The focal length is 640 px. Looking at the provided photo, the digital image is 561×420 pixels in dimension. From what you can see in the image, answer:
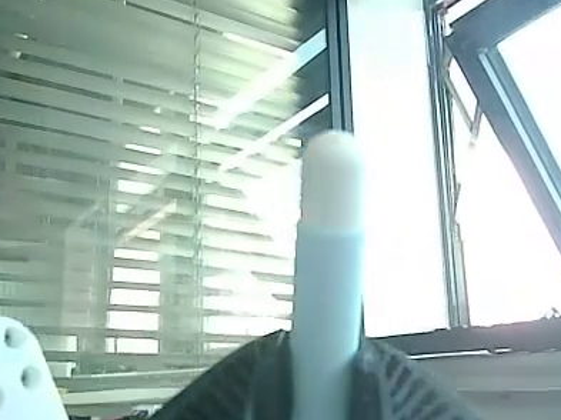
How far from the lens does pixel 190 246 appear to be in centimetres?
70.5

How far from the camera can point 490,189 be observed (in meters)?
0.896

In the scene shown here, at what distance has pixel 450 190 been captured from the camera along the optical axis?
2.814 ft

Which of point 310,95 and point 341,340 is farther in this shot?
point 310,95

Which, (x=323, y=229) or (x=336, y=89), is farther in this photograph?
(x=336, y=89)

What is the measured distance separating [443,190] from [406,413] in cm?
77.9

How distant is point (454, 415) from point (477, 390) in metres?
0.492

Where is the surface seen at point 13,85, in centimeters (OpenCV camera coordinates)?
(-25.4, -12.0, 66.2)

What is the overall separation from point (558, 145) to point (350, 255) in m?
0.927

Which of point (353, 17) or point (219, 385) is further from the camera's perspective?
point (353, 17)

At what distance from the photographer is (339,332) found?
11.2 centimetres

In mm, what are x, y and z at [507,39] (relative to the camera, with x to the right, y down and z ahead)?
(318, -240, 880)

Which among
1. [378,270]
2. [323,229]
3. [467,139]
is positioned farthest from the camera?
[467,139]

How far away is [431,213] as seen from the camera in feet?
2.747

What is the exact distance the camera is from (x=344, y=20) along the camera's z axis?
2.791 ft

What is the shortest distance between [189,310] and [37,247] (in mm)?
156

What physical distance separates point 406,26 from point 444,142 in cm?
17.3

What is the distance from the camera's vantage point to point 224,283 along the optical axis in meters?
0.711

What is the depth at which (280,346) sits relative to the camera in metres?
0.118

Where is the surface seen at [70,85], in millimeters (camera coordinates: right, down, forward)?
(-209, -126, 686)

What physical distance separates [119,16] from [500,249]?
56.8cm

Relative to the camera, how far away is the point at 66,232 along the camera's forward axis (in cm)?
65.2

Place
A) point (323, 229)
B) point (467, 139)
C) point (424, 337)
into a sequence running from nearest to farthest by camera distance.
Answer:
point (323, 229) < point (424, 337) < point (467, 139)
